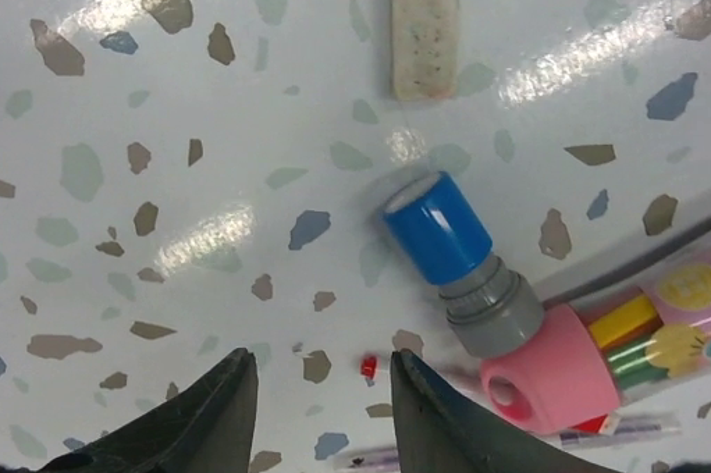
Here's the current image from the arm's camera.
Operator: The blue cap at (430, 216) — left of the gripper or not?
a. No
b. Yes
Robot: a.
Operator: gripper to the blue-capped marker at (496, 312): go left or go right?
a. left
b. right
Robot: b.
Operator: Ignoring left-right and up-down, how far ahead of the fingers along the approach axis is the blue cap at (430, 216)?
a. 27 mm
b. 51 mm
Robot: b.
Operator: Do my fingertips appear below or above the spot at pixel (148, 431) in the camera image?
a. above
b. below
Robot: a.
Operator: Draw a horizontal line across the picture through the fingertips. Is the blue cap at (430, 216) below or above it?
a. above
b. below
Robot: a.
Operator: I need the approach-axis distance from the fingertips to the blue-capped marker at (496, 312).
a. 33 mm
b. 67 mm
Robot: a.
